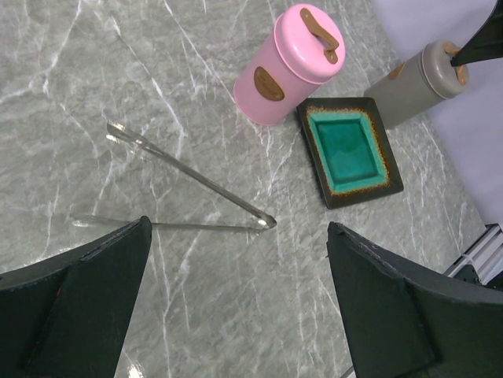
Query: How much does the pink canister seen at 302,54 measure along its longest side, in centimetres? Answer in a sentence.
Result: Based on the photo, the length of the pink canister seen at 302,54 is estimated at 18.6 centimetres.
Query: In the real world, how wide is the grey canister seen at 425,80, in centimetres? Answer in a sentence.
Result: In reality, the grey canister seen at 425,80 is 9.9 centimetres wide.
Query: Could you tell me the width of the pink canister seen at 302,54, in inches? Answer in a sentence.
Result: Width-wise, the pink canister seen at 302,54 comes in at 3.7 inches.
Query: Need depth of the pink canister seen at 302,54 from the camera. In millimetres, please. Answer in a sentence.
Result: In this image, the depth of the pink canister seen at 302,54 is roughly 388 millimetres.
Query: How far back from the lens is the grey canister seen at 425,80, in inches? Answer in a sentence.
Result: Along the camera's viewing axis, the grey canister seen at 425,80 is 21.6 inches out.
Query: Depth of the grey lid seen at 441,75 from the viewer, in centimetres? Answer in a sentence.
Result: The depth of the grey lid seen at 441,75 is 53.1 centimetres.
